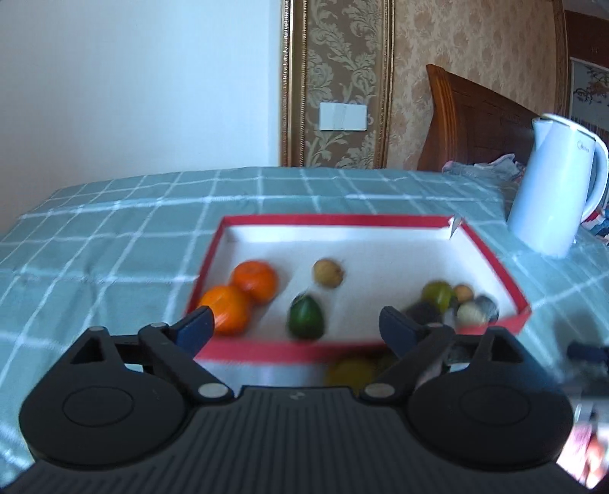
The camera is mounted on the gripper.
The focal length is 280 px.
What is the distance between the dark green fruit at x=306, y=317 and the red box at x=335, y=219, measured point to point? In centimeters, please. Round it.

About 16 cm.

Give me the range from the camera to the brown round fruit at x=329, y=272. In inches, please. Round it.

About 11 in.

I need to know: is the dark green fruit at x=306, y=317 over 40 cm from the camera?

Nope.

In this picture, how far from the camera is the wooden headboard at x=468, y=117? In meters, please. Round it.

Maybe 0.98 m.

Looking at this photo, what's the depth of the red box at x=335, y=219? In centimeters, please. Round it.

I'd say 35 cm.

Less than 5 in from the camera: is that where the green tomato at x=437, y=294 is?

Nope.

